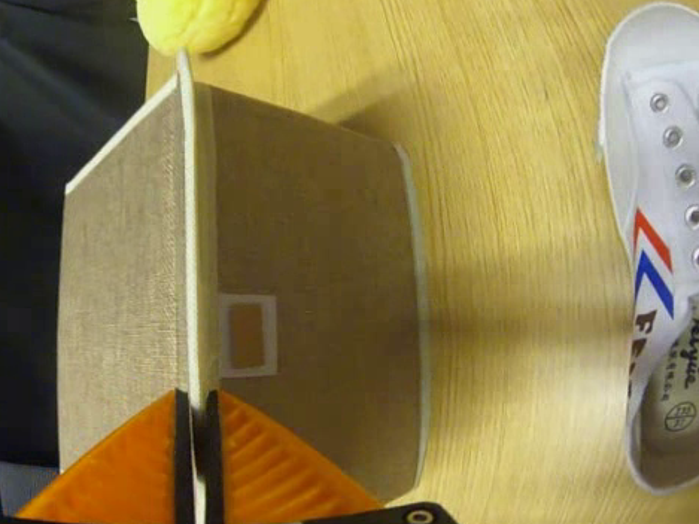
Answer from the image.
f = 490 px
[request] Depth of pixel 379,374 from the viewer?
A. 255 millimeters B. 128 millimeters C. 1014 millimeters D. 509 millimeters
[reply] A.
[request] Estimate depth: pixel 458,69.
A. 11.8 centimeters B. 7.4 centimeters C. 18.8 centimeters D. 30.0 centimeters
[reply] D.
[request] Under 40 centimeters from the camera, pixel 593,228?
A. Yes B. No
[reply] A.
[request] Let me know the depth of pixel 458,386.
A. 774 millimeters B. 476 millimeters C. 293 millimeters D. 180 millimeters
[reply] C.
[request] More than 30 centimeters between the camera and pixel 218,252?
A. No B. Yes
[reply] A.
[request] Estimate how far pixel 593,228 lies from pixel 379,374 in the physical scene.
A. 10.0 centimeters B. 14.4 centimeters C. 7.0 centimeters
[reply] B.
